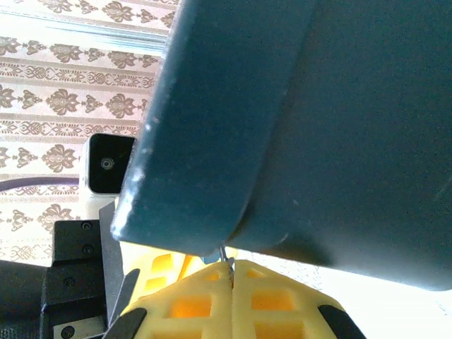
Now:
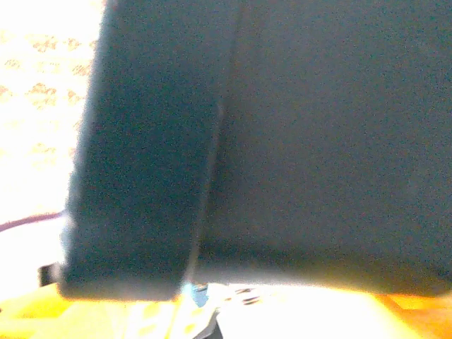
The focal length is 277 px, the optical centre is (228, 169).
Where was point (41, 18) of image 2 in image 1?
[66, 30]
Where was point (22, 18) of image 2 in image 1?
[50, 31]
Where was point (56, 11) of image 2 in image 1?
[80, 24]
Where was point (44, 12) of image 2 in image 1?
[70, 25]
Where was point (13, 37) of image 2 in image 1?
[40, 49]
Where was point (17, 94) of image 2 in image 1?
[40, 100]
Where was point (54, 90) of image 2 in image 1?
[74, 96]
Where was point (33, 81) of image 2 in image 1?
[56, 88]
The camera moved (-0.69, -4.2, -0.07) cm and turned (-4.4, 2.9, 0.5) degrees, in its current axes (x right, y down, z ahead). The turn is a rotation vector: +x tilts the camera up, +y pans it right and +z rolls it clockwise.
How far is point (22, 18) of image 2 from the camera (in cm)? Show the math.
Same point in image 1: (50, 31)
Lens distortion: small
Without the rotation = (50, 31) rotated by (4.4, -2.9, -0.5) degrees = (20, -1)
Disparity in y = -1 - 18 = -19 px
Pixels from centre = -1 - 169 = -170 px
Depth = (focal length × move down - pixels from centre × move ahead) / disparity = (277 × (-4.2) - (-170) × (-0.07)) / (-19) = (-1163.4 - 11.9) / (-19) = -1175.3 / (-19) = 61.9 cm
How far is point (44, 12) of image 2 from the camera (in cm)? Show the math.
Same point in image 1: (70, 25)
Lens distortion: small
Without the rotation = (70, 25) rotated by (4.4, -2.9, -0.5) degrees = (42, -7)
Disparity in y = -7 - 12 = -19 px
Pixels from centre = -7 - 169 = -176 px
Depth = (focal length × move down - pixels from centre × move ahead) / disparity = (277 × (-4.2) - (-176) × (-0.07)) / (-19) = (-1163.4 - 12.32) / (-19) = -1175.72 / (-19) = 61.9 cm
